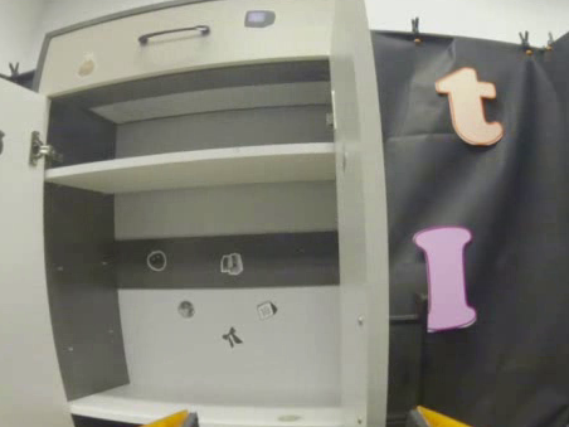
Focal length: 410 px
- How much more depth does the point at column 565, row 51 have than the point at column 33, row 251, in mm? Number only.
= 480
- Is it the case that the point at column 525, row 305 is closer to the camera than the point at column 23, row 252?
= no
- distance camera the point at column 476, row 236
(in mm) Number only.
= 1068
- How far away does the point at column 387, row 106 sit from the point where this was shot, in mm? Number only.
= 1163
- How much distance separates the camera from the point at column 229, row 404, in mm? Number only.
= 694
